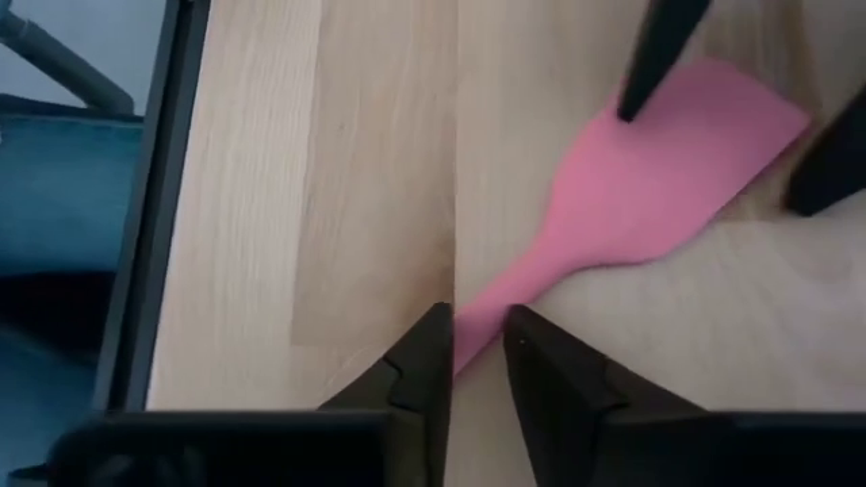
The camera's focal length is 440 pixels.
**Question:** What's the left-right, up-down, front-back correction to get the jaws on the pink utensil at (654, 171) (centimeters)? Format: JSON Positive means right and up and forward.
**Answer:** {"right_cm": 4.0, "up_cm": 3.7, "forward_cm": 0.4}

